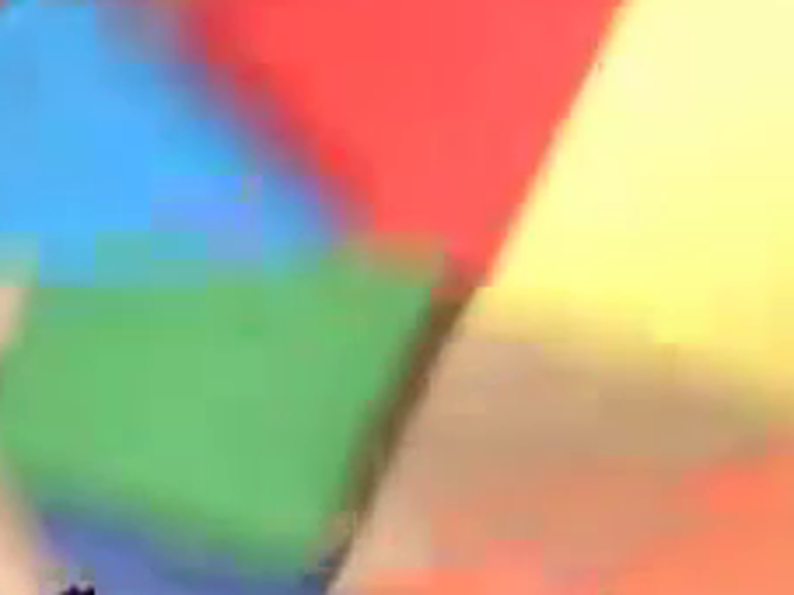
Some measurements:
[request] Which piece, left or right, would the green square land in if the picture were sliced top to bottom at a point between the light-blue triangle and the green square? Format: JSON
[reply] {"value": "right"}
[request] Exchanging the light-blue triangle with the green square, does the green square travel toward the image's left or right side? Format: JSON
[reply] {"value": "left"}
